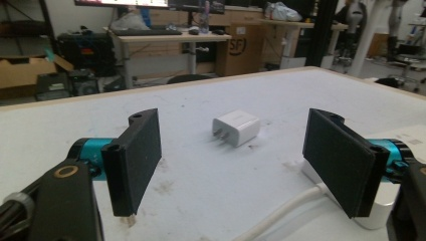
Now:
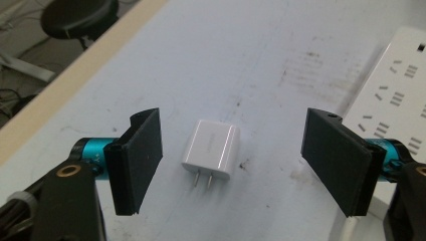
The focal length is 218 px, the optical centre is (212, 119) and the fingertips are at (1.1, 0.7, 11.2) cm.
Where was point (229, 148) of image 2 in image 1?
[248, 125]
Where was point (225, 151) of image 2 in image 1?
[245, 125]
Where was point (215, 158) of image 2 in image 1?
[236, 124]
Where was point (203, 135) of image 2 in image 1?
[235, 113]
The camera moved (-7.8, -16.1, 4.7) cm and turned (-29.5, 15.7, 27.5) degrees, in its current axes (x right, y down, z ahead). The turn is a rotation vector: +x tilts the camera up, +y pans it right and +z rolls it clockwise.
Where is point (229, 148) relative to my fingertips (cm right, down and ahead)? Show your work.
In image 1: (248, 125)
Lens distortion: small
Corrected for the turn = (248, 125) rotated by (29.5, -15.7, -27.5) degrees = (158, 3)
Parallax in y = 3 - 148 = -145 px
Pixels from centre = 3 - 119 = -116 px
Depth = (focal length · move down - pixels from centre · move ahead) / parallax = (218 · (-16.1) - (-116) · 4.7) / (-145) = (-3509.8 - (-545.2)) / (-145) = -2964.6 / (-145) = 20.4 cm
Right of the camera = (x - centre x) · depth / focal length = (229 - 212) · 20.4 / 218 = 1.6 cm
Down from the camera = (y - centre y) · depth / focal length = (148 - 119) · 20.4 / 218 = 2.7 cm
From the fingertips = (right, down, depth) - fingertips = (1.6, 2.7, 20.4) - (1.1, 0.7, 11.2) = (0.5, 2.0, 9.2) cm
Between the fingers? no
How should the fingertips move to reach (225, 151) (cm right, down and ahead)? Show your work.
In image 1: (245, 125)
Lens distortion: small
Corrected for the turn = (245, 125) rotated by (29.5, -15.7, -27.5) degrees = (155, 4)
Parallax in y = 4 - 151 = -147 px
Pixels from centre = 4 - 119 = -115 px
Depth = (focal length · move down - pixels from centre · move ahead) / parallax = (218 · (-16.1) - (-115) · 4.7) / (-147) = (-3509.8 - (-540.5)) / (-147) = -2969.3 / (-147) = 20.2 cm
Right of the camera = (x - centre x) · depth / focal length = (225 - 212) · 20.2 / 218 = 1.2 cm
Down from the camera = (y - centre y) · depth / focal length = (151 - 119) · 20.2 / 218 = 3.0 cm
From the fingertips = (right, down, depth) - fingertips = (1.2, 3.0, 20.2) - (1.1, 0.7, 11.2) = (0.1, 2.3, 9.0) cm
Between the fingers? no
